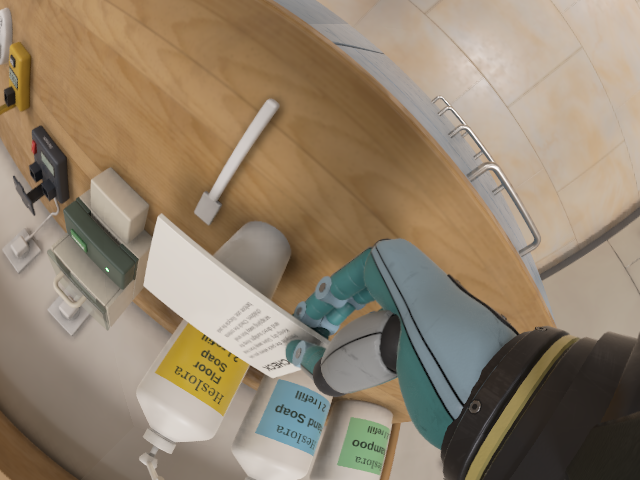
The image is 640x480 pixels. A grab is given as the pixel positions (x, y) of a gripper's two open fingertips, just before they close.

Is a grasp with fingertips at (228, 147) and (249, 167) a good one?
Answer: Yes

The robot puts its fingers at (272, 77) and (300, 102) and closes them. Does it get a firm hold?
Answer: No

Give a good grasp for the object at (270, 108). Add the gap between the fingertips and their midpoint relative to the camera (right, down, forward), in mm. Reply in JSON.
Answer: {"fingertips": [[216, 157], [245, 181]], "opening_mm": 33, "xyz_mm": [-75, -59, 219]}

